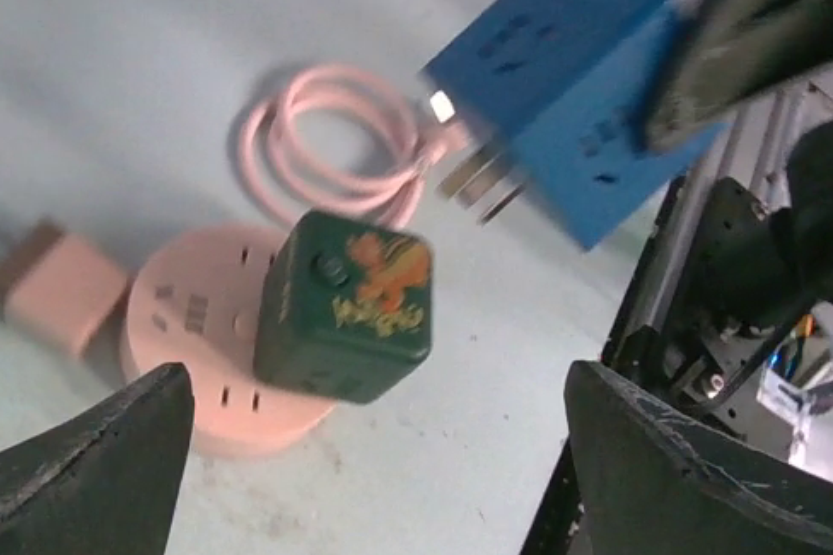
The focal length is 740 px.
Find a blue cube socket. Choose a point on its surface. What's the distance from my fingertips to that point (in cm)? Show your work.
Where the fingertips would meet: pixel (378, 376), depth ≈ 14.9 cm
Blue cube socket: pixel (543, 72), depth ≈ 20.0 cm
Forward = object depth - fingertip depth = 20.0 - 14.9 = 5.1 cm
Right of the fingertips ≈ 4.4 cm
Down from the fingertips ≈ -7.7 cm
Straight-line distance = sqrt(forward^2 + right^2 + down^2) = sqrt(5.1^2 + 4.4^2 + (-7.7)^2) = 10.2 cm
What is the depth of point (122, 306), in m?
0.312
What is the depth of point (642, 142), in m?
0.207
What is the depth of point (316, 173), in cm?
39.8
